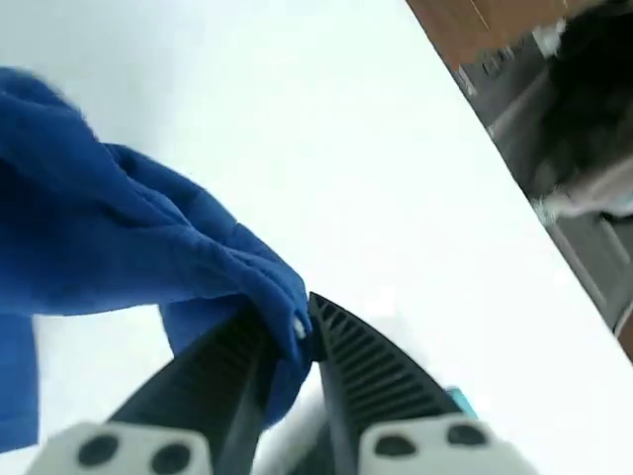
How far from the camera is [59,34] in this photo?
0.804ft

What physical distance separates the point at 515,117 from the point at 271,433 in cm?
134.2

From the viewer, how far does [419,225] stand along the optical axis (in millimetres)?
350

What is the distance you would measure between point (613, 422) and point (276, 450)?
0.358 metres

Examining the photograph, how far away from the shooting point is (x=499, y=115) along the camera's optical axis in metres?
1.343

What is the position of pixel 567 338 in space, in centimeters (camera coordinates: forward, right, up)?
(41.9, 22.6, -9.5)

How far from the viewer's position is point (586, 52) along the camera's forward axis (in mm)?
1433

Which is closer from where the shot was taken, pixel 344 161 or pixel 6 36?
pixel 6 36

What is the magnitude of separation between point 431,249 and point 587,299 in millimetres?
194

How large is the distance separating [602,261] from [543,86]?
2.055ft

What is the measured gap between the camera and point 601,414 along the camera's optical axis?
436 millimetres

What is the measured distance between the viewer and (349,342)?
11.0 cm

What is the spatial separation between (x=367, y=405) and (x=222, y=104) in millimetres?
240

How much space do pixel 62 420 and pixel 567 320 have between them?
410 millimetres

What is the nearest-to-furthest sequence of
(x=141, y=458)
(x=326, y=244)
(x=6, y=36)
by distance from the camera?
(x=141, y=458), (x=6, y=36), (x=326, y=244)

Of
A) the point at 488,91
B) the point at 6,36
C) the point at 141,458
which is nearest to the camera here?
the point at 141,458

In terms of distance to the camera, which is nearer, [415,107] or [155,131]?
[155,131]

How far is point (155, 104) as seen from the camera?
0.266 metres

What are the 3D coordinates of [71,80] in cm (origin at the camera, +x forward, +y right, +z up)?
(24.7, -14.0, 8.7)

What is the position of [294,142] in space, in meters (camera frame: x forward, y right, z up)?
(0.305, -0.021, 0.065)

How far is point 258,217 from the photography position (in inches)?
11.48

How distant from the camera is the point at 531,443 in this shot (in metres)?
0.392

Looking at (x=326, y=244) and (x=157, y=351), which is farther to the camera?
(x=326, y=244)
